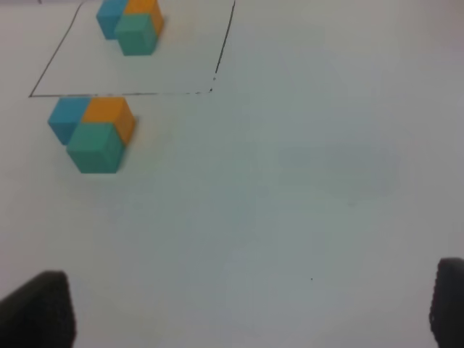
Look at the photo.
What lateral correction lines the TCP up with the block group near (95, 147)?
Close to 13.5 cm left.
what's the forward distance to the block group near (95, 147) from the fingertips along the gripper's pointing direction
Something like 33.7 cm.
